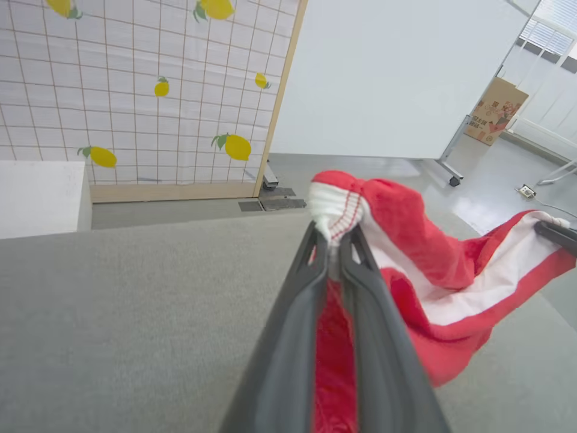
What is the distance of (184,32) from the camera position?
2.066 ft

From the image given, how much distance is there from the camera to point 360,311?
71 mm

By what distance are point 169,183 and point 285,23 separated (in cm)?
53.3

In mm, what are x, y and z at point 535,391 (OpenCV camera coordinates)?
(319, 229, 341)

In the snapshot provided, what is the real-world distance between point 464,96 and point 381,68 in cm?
58.3

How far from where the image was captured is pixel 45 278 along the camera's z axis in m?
0.306

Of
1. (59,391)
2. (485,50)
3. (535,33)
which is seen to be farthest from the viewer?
(535,33)

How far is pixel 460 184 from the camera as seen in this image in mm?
1661

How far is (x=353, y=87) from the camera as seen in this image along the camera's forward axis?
3.509 feet

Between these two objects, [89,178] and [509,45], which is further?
[509,45]

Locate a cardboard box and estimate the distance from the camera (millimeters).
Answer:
(497, 111), 2290 millimeters

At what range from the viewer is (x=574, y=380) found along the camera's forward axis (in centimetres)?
36.9

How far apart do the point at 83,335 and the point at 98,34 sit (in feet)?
1.936

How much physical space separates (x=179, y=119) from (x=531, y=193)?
7.342 feet

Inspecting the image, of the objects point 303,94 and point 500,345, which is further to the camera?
point 303,94

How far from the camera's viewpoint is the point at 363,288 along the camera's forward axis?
75 millimetres

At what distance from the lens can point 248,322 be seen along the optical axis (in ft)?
1.041

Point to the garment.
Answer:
[438,270]

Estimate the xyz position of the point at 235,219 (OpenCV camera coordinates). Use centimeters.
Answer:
(-7.6, 0.4, 44.1)
